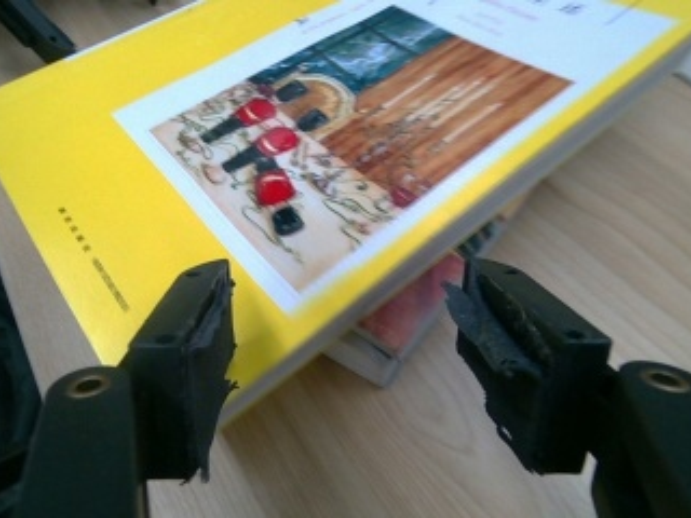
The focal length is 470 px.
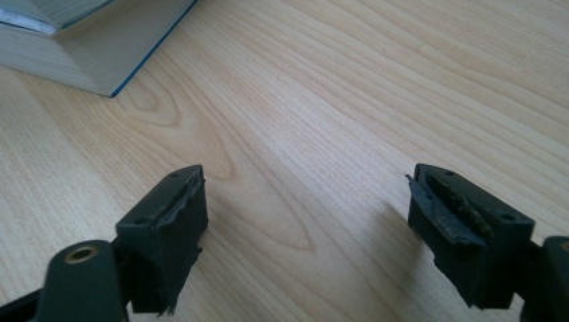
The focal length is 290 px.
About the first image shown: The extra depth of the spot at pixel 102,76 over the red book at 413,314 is 3.0 centimeters.
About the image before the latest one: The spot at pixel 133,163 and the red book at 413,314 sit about 9.5 centimeters from each other.
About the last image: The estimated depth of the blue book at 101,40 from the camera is 11.8 centimeters.
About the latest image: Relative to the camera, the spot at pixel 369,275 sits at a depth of 9.6 centimeters.
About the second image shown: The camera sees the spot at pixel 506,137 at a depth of 12.5 centimeters.
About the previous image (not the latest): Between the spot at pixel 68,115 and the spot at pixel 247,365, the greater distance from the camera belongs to the spot at pixel 68,115.
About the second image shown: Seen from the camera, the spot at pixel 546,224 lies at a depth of 10.6 centimeters.
